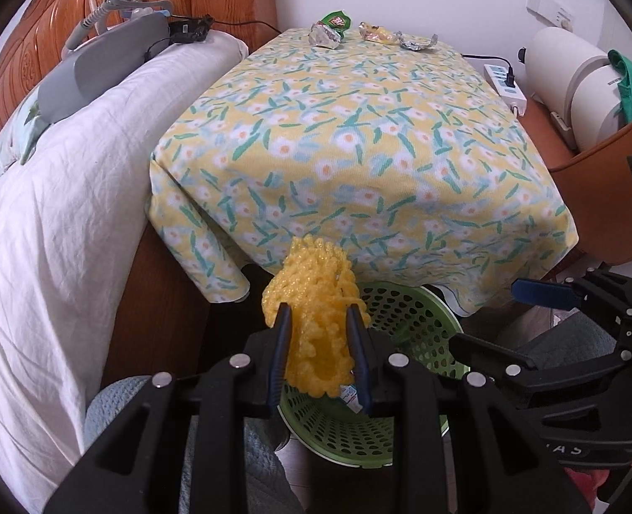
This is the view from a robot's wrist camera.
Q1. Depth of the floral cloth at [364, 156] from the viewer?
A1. ~17.4 centimetres

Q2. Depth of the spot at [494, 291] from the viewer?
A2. ~25.2 centimetres

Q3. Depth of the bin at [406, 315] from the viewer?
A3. ~40.3 centimetres

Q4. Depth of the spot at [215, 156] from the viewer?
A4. ~19.0 centimetres

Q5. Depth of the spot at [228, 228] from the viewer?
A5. ~25.4 centimetres

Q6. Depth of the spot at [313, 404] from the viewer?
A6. ~41.9 centimetres

